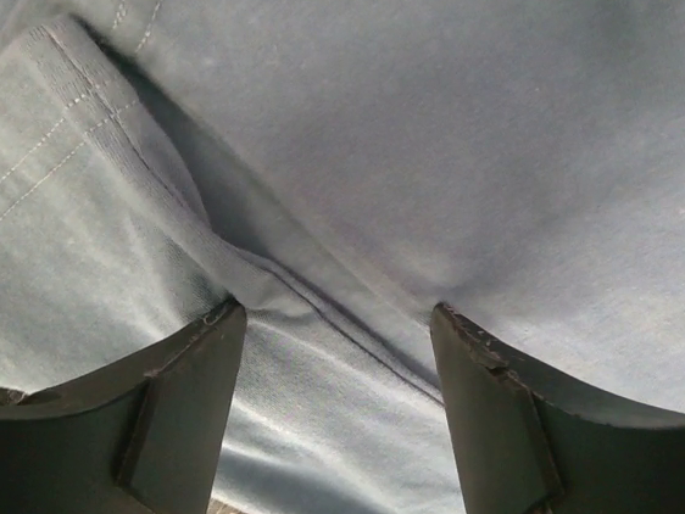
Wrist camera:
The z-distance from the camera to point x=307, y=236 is 13.8 cm.
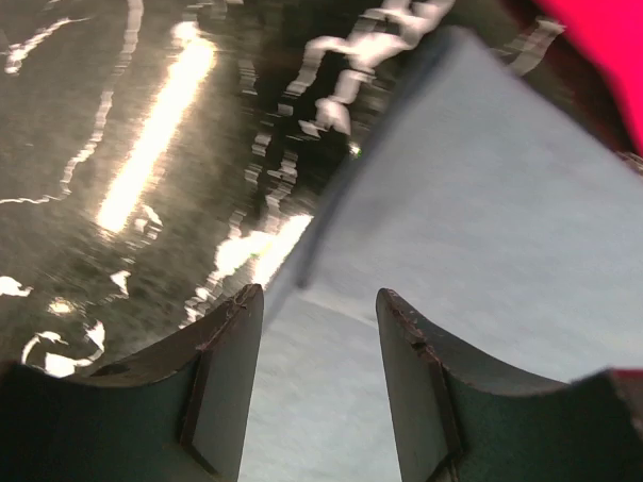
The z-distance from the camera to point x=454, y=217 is 18.1 cm.
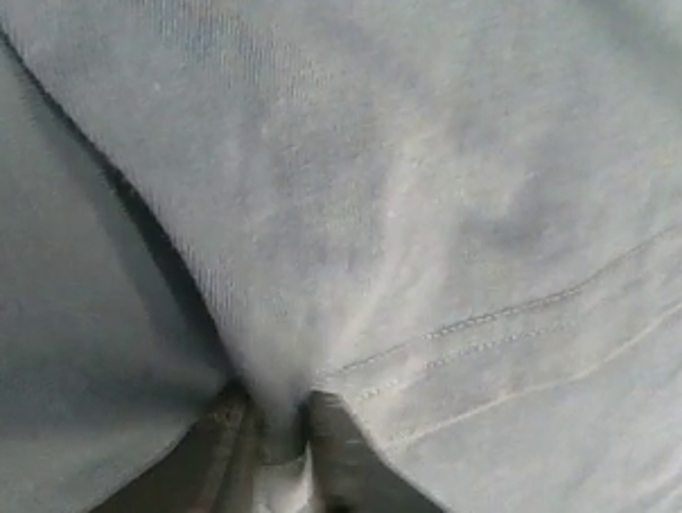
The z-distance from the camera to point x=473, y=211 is 16.9 cm.
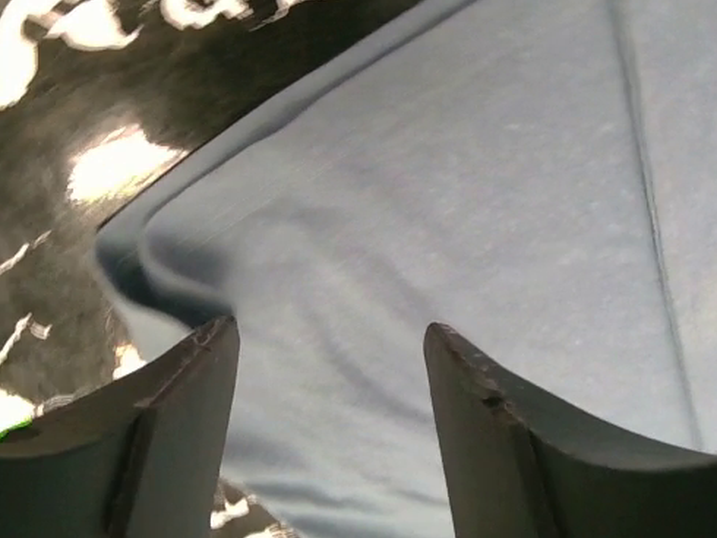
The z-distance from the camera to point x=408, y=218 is 23.0 cm.
